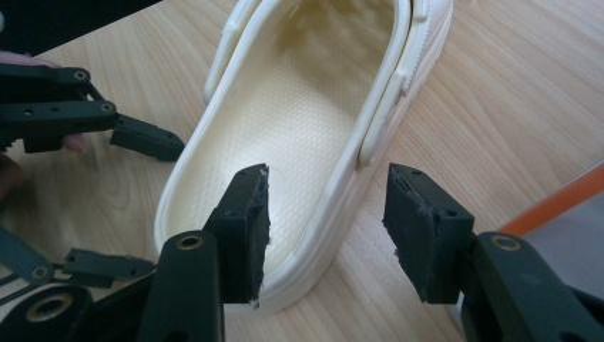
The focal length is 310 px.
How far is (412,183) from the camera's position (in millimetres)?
88

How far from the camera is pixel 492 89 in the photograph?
0.212 m

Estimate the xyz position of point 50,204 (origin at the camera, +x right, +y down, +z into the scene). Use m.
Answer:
(-0.165, 0.022, 0.202)

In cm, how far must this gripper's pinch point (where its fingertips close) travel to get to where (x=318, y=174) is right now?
5.0

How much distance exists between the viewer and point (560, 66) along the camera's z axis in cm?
21.6

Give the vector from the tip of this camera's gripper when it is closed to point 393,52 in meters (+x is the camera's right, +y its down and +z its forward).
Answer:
(0.028, -0.054, 0.012)

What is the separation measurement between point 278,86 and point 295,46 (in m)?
0.039

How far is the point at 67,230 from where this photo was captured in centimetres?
19.3

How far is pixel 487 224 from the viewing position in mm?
172

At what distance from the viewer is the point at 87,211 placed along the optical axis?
0.647 feet

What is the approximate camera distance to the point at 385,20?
0.701 feet

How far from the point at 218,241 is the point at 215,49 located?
219 millimetres

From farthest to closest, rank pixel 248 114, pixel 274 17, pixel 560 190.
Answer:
pixel 248 114 → pixel 274 17 → pixel 560 190

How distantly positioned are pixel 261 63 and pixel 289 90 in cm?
2.3

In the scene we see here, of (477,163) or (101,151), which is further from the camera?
(101,151)

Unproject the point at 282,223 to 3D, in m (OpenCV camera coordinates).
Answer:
(-0.009, 0.026, 0.152)

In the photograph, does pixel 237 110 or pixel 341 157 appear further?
pixel 237 110

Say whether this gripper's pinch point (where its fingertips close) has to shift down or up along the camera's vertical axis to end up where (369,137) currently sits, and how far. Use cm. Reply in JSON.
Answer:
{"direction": "up", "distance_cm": 2.0}

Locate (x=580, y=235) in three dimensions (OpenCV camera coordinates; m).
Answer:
(0.142, 0.033, 0.156)

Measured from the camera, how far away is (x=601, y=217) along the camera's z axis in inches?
6.25

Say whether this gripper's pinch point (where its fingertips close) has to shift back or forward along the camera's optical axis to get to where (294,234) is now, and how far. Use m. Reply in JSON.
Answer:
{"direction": "forward", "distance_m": 0.036}

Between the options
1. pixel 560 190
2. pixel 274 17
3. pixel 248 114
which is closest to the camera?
pixel 560 190

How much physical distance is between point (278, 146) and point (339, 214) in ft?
0.184

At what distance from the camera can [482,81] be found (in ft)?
0.706

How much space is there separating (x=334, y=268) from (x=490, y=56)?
0.191m

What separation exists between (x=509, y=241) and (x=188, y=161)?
0.427ft

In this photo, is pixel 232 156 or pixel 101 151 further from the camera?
pixel 101 151
